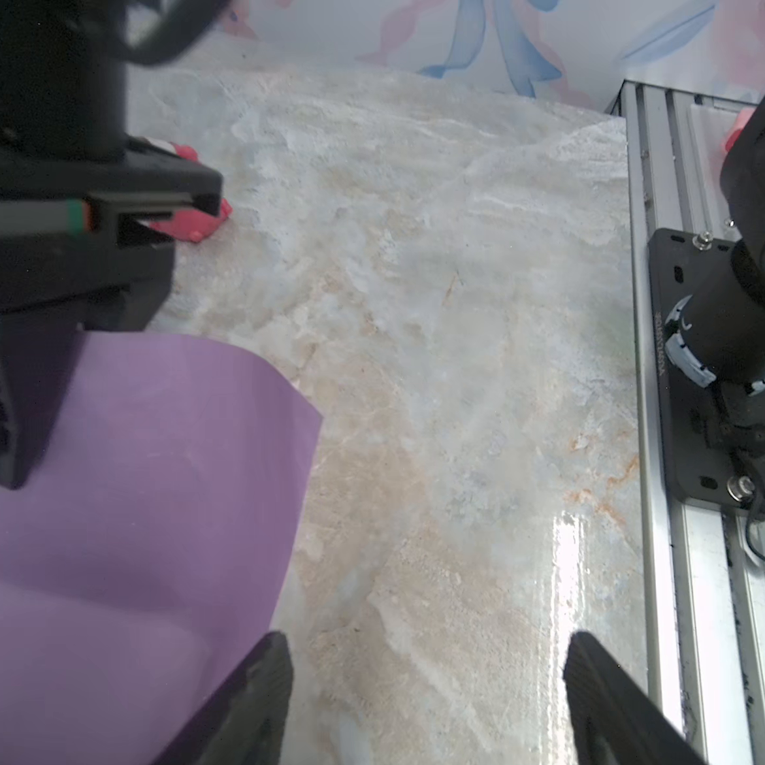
side offset the paper located at (x=34, y=624) (millimeters): 170 to the left
the black mount plate located at (x=697, y=466) L-R distance from jaws (millimeters): 146 to the right
the paper located at (x=34, y=624) camera range (millimeters): 187
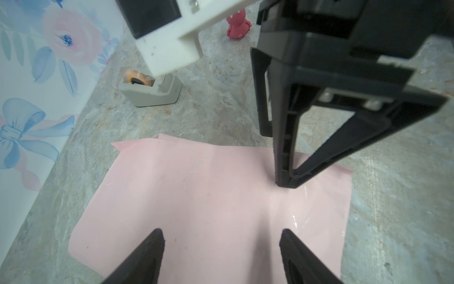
side offset the paper located at (x=196, y=189) (millimeters): 27 to the left
the tape roll located at (x=131, y=74) L-R distance from jaws (millimeters): 175 to the left
the tape roll located at (x=131, y=74) camera range (millimeters): 302
